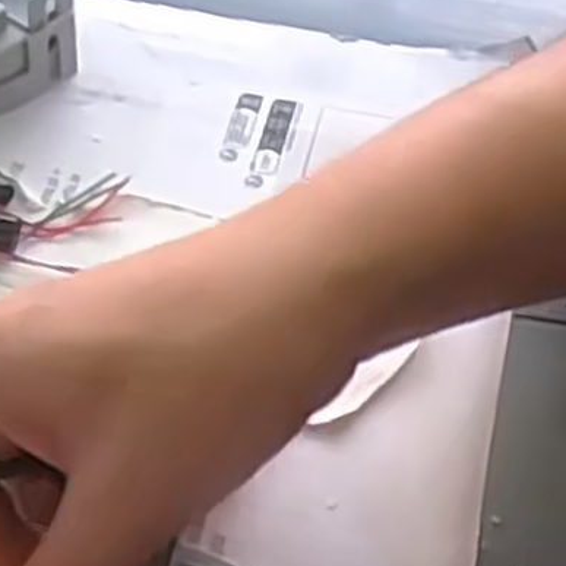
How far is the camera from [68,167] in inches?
16.20

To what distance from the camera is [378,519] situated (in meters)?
0.335

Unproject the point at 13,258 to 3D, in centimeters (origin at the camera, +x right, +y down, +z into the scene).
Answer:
(-9.0, -0.9, 37.7)

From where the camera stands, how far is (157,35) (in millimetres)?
461

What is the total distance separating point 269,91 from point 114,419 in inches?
9.07

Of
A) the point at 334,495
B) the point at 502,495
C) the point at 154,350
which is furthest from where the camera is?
the point at 502,495

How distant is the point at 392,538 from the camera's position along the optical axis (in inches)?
13.06

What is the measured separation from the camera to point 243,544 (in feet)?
1.079

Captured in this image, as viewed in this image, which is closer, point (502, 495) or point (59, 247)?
point (59, 247)

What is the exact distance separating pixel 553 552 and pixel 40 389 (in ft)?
3.610

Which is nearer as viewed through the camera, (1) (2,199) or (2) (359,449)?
(2) (359,449)

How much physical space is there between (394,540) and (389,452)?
0.028 metres

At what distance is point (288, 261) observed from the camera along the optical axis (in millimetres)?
251

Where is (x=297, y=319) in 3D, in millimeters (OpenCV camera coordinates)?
(3, 8, 250)

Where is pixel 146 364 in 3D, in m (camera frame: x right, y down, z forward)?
(-0.029, 0.018, 0.244)

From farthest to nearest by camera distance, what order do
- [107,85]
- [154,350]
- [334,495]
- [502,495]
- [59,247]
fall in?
[502,495] > [107,85] > [59,247] > [334,495] > [154,350]

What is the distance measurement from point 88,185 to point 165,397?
17.9cm

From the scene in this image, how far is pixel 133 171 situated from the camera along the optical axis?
16.19 inches

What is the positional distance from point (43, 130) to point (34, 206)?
3.8cm

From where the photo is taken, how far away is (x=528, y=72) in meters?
0.286

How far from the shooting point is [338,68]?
45.7 centimetres

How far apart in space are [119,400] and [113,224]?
15.8 cm
